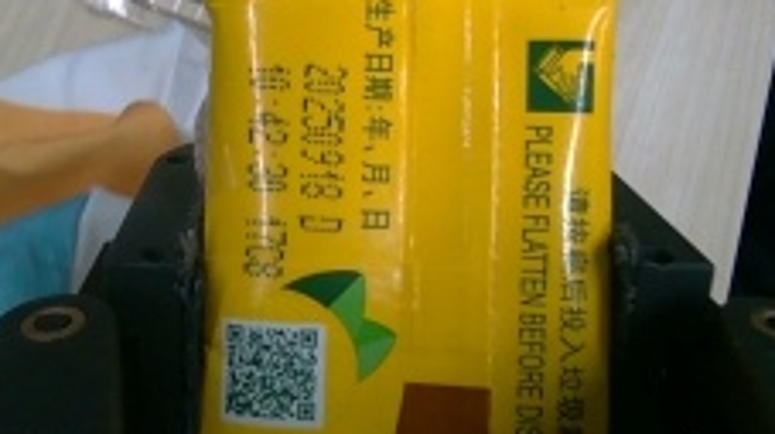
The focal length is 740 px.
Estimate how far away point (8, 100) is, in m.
0.25
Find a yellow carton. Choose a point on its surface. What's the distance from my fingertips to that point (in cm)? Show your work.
Where the fingertips would meet: at (370, 199), depth ≈ 11.4 cm
Yellow carton: at (404, 398), depth ≈ 7.7 cm
Forward = object depth - fingertip depth = 7.7 - 11.4 = -3.7 cm
Right of the fingertips ≈ 0.1 cm
Down from the fingertips ≈ 1.8 cm
Straight-line distance = √(forward² + right² + down²) = √((-3.7)² + 0.1² + 1.8²) = 4.1 cm
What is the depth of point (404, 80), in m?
0.08
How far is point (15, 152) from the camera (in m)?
0.20
